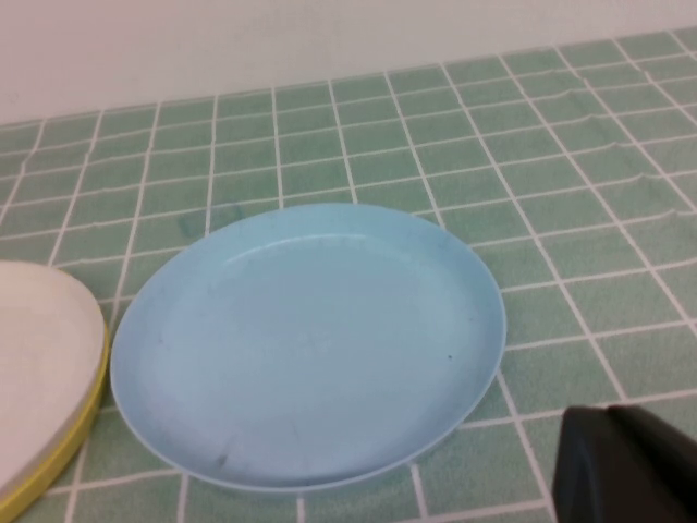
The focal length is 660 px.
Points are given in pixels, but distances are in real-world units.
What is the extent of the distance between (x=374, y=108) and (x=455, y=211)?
0.450 feet

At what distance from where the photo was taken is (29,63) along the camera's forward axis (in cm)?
49.8

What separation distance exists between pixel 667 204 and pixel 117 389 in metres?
0.322

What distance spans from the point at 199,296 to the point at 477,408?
0.161 meters

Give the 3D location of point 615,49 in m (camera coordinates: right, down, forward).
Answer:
(0.221, -0.176, 0.532)

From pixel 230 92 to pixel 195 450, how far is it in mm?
330

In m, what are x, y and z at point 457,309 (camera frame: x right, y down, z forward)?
(0.061, 0.021, 0.340)

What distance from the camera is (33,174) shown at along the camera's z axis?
1.543 feet

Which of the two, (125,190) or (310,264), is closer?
(310,264)

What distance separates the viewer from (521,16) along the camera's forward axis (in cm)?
52.1

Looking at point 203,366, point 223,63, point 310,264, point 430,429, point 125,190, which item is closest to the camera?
point 430,429

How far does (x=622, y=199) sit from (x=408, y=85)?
0.196 m

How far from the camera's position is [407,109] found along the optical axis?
0.493 meters

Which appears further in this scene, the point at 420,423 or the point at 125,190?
the point at 125,190

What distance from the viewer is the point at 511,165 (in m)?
0.433

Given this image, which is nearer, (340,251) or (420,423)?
(420,423)

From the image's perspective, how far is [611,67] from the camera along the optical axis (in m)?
0.514

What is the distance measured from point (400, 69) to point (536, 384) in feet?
1.048

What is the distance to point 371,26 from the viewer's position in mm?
509

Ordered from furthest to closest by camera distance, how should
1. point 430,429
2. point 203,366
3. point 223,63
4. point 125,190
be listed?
point 223,63 > point 125,190 > point 203,366 > point 430,429

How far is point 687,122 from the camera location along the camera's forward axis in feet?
1.483

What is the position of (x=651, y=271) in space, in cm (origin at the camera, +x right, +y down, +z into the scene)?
(16.6, 0.1, 35.2)

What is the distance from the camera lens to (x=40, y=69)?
0.501 metres
